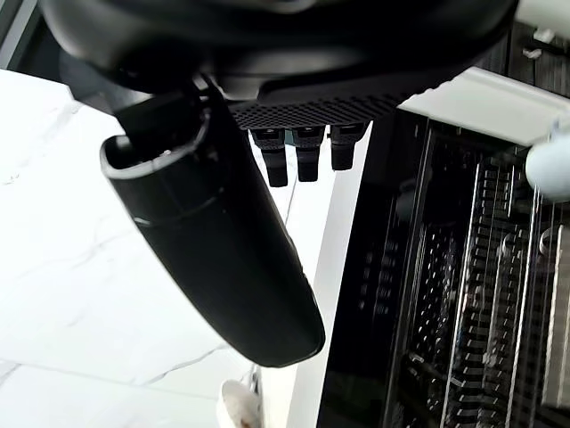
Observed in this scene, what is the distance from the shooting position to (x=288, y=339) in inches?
3.25

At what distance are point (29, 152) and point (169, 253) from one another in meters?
0.953

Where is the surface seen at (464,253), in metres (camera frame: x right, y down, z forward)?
(0.298, 0.055, 0.449)

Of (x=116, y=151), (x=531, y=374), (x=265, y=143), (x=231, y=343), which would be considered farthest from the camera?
(x=531, y=374)

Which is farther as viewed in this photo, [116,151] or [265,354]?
[265,354]

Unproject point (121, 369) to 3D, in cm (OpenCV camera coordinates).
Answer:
(-43.0, 39.1, 70.3)

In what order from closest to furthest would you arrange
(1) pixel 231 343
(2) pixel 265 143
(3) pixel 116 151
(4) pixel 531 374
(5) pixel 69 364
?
1. (3) pixel 116 151
2. (1) pixel 231 343
3. (2) pixel 265 143
4. (4) pixel 531 374
5. (5) pixel 69 364

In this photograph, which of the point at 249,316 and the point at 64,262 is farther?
the point at 64,262

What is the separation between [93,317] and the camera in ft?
2.307

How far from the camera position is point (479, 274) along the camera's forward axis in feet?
1.460

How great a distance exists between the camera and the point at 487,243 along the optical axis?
1.480ft

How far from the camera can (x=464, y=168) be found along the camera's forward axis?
465 millimetres

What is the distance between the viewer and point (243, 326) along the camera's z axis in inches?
2.96

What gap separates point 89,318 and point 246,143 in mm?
859

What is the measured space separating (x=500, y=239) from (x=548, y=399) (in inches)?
10.14

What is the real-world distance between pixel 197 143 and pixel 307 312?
59 mm

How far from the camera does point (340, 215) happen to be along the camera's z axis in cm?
38.7

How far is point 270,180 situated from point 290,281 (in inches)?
4.30

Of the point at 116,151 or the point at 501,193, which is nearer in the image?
the point at 116,151

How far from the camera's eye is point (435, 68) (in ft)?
0.173

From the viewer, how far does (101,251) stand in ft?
2.361

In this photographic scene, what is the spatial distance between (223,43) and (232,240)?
0.122ft

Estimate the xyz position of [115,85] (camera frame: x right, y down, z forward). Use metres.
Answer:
(-0.031, -0.025, 0.049)
